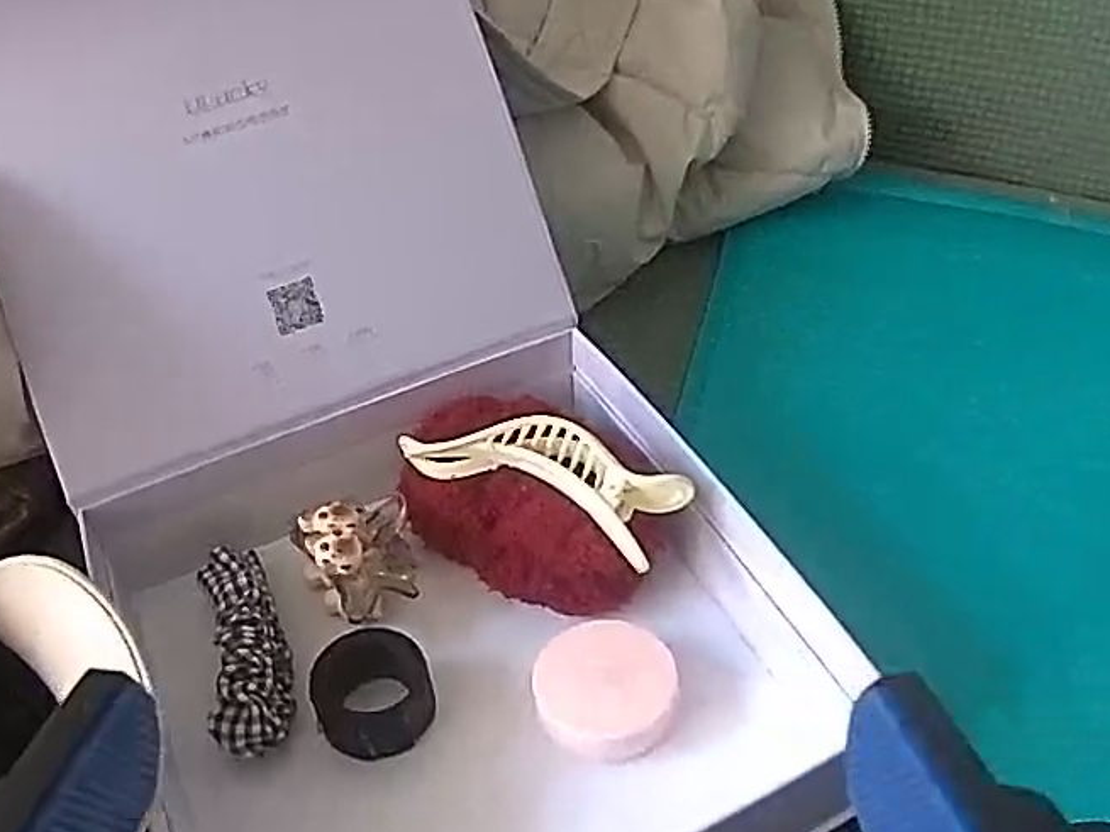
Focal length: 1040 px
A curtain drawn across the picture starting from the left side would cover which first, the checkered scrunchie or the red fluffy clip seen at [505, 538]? the checkered scrunchie
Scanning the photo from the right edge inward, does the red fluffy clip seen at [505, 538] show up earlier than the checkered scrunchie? yes
